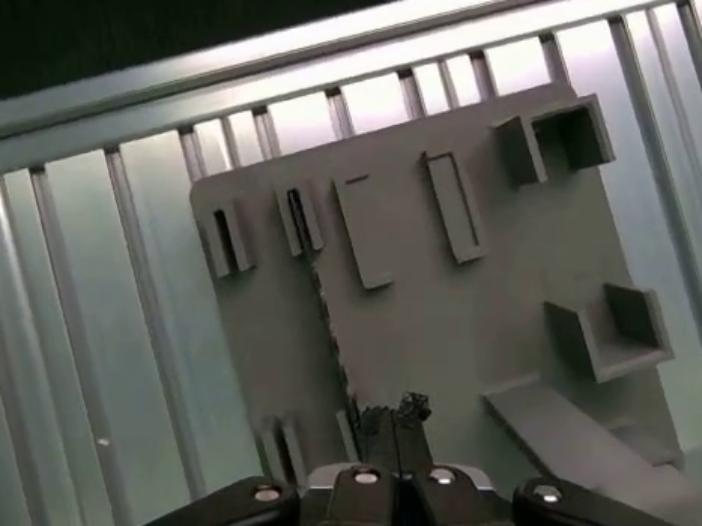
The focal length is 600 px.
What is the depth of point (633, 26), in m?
0.322
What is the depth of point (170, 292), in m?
0.304
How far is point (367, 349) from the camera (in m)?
0.300
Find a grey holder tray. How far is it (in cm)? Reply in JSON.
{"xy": [453, 236], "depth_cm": 29.5}
